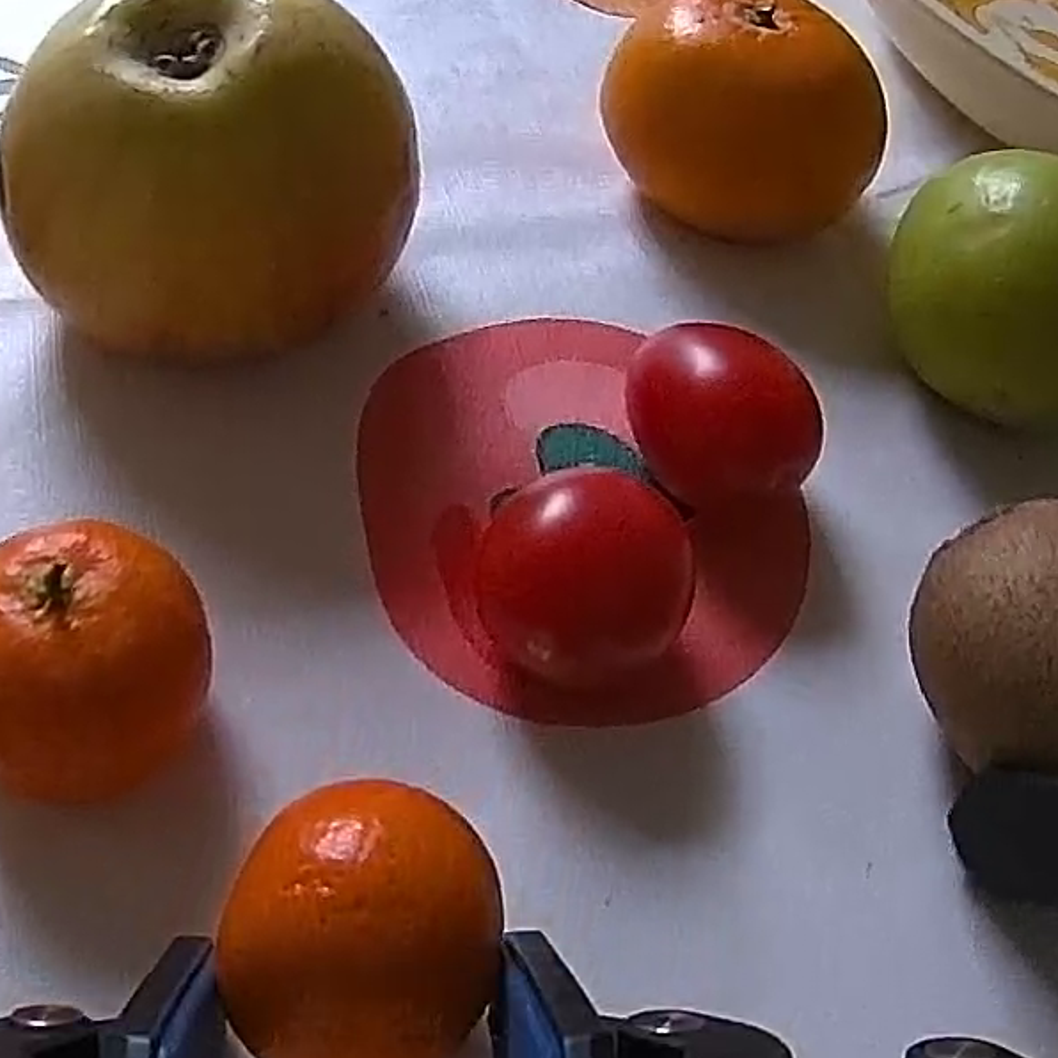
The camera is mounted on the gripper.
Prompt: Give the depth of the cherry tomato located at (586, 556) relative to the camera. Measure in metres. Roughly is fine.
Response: About 0.18 metres from the camera.

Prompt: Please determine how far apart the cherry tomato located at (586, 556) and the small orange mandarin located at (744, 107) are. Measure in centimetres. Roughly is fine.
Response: It comes to 11 centimetres.

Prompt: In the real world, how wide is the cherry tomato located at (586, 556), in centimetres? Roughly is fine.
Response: Something like 3 centimetres.

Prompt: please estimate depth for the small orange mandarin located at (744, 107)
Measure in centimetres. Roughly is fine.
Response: It's roughly 23 centimetres from the lens.

